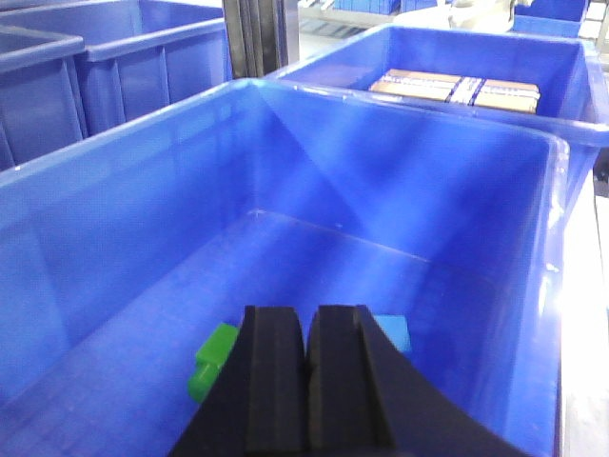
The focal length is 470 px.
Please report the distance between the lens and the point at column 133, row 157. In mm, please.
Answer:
380 millimeters.
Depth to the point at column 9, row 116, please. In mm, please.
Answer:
535 millimeters.
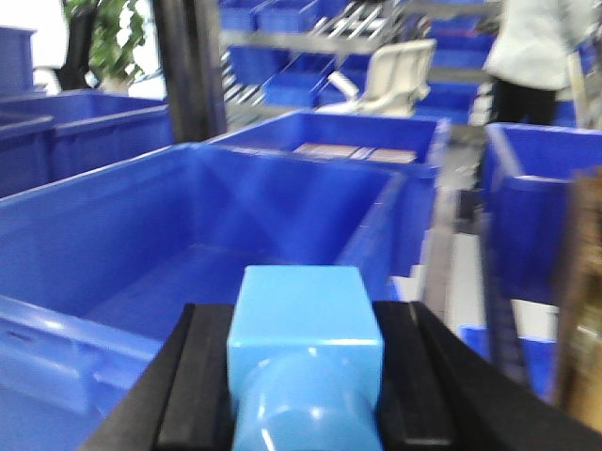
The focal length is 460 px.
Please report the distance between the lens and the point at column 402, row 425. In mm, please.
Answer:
78 millimeters.
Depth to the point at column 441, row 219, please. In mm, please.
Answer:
864 millimeters.
